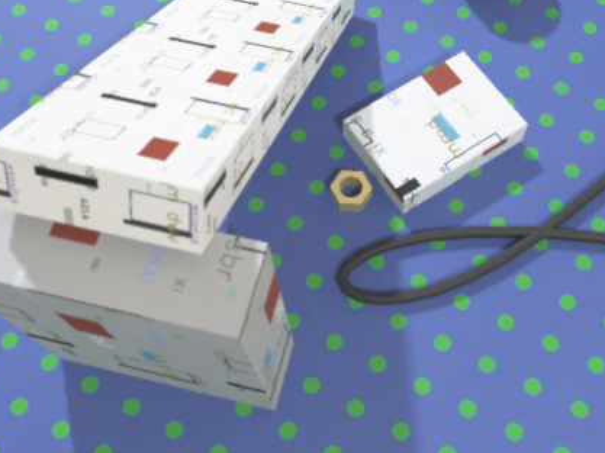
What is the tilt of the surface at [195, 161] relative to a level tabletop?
~33 degrees
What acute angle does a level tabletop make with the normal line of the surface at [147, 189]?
~33 degrees
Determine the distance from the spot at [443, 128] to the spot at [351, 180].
~5.6 centimeters
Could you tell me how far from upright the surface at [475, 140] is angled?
~90 degrees
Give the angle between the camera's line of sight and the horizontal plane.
~66 degrees
